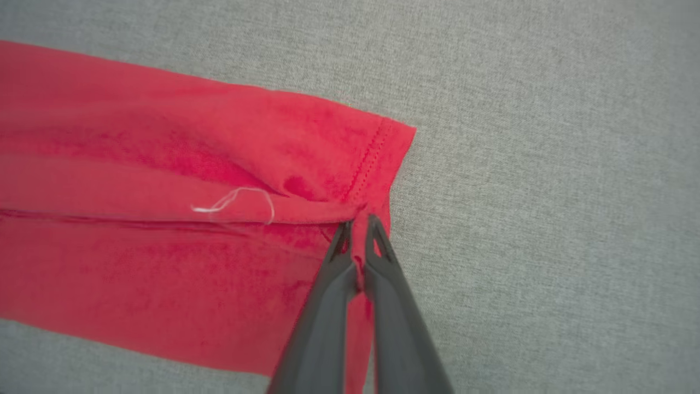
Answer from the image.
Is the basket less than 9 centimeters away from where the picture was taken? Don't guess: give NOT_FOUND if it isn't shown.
NOT_FOUND
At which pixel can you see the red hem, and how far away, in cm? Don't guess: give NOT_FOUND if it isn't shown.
(x=372, y=158), 12.9 centimeters
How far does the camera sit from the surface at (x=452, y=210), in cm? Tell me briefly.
The z-distance from the camera to the surface at (x=452, y=210) is 13.3 centimeters.
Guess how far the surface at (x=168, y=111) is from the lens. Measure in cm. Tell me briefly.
The surface at (x=168, y=111) appears at a camera distance of 12.1 centimeters.
